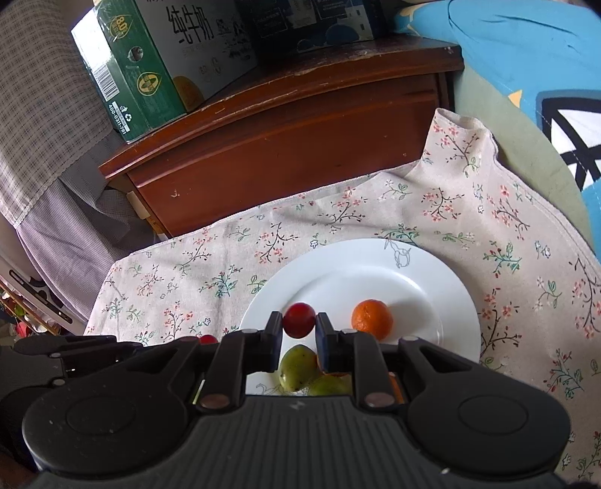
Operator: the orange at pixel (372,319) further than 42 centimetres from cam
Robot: No.
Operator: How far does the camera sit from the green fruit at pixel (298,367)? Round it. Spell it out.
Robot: Nineteen centimetres.
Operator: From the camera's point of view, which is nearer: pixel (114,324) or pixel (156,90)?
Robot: Pixel (156,90).
